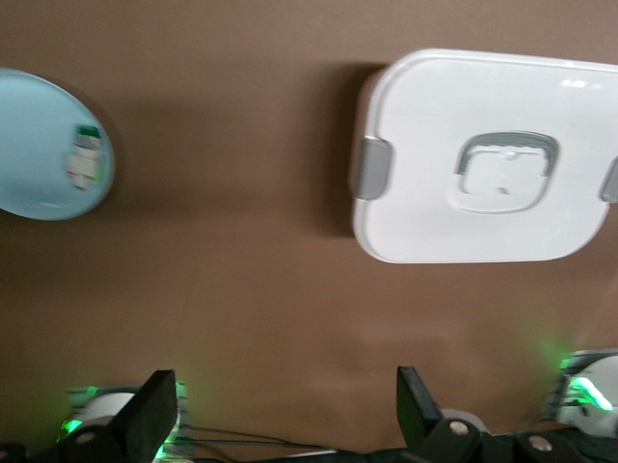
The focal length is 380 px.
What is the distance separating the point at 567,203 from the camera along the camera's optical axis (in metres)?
0.46

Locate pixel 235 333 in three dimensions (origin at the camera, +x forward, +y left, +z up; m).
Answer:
(0.662, 0.137, -0.173)

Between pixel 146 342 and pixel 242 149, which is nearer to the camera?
pixel 242 149

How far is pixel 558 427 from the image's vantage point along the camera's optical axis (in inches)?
38.20

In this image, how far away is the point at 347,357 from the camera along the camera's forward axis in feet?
2.40

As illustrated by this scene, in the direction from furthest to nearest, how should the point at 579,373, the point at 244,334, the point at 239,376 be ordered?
the point at 579,373
the point at 239,376
the point at 244,334

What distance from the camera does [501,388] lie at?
33.57 inches

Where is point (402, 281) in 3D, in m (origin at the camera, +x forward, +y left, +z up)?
(0.666, -0.160, -0.081)

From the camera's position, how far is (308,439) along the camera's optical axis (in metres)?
0.83

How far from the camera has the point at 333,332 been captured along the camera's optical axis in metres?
0.70

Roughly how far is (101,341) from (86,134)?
0.36m

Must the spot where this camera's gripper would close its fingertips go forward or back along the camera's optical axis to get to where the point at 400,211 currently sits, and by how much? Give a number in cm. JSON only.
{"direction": "forward", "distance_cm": 26.2}

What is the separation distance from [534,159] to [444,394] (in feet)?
1.97

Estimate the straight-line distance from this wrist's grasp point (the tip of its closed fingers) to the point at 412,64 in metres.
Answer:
0.32

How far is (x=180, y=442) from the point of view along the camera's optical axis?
2.522 feet

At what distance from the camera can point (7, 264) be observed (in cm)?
53.9

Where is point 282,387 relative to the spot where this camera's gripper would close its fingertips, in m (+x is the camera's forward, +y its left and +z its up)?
(0.577, 0.049, -0.239)

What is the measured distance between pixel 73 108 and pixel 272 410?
0.64 meters

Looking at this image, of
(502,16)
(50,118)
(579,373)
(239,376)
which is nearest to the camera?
(50,118)

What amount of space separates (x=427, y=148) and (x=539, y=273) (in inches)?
18.57

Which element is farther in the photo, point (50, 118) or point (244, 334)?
point (244, 334)

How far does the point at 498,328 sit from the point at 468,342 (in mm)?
67

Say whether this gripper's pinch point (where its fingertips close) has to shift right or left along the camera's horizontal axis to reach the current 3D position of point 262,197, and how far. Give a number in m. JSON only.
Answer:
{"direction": "left", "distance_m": 0.064}

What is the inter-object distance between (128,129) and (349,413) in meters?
0.69

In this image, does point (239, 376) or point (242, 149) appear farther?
point (239, 376)

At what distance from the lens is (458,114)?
38.6 cm

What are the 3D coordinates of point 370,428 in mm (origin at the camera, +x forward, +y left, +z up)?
(846, -132, -440)
